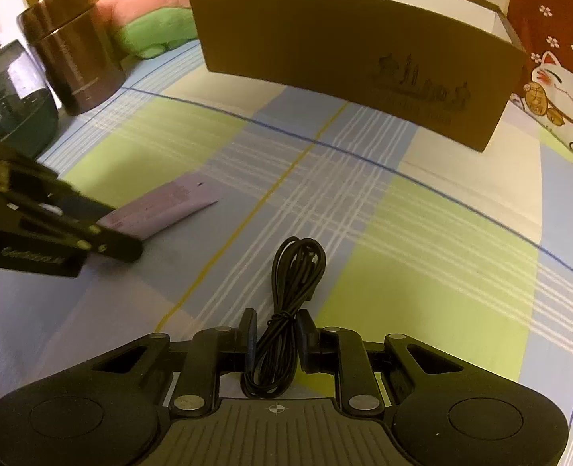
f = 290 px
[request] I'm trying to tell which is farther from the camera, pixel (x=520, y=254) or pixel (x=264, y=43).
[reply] Pixel (x=264, y=43).
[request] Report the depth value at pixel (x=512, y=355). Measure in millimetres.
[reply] 145 millimetres.
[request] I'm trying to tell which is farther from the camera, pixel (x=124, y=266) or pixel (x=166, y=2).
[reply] Pixel (x=166, y=2).
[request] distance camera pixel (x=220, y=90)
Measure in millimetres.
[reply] 311 millimetres.
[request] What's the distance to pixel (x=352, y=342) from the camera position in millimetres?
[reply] 87 millimetres.
